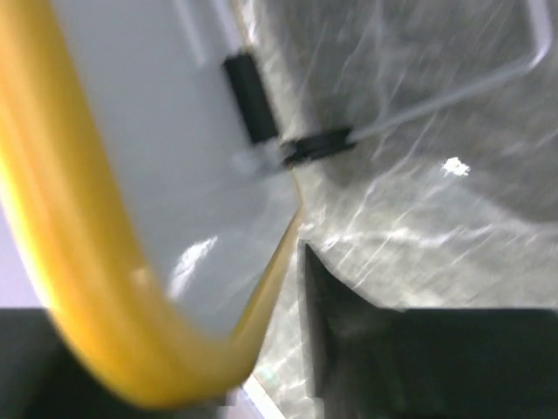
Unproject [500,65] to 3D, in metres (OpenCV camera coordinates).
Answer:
(0.084, -0.056, 0.133)

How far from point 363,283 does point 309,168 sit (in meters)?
0.089

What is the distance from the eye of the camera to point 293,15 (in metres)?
0.212

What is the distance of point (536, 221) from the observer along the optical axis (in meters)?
0.140

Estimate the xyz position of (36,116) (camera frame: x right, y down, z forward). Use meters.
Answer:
(-0.039, -0.014, 0.053)

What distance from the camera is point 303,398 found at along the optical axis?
14.73 inches

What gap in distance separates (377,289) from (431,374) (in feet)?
0.666

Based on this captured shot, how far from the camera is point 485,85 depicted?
0.140m

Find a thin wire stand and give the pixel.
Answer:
(462, 90)

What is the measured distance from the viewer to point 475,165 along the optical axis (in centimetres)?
15.3

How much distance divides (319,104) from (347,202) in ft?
0.216

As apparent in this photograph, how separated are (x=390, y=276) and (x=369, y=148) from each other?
0.081 m

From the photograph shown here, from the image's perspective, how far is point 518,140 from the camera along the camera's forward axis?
0.136m

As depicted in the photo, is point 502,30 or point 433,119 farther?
point 433,119

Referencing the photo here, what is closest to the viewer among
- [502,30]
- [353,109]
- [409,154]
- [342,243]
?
[502,30]

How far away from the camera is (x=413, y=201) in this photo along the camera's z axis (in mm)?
185

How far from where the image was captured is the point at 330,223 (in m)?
0.246
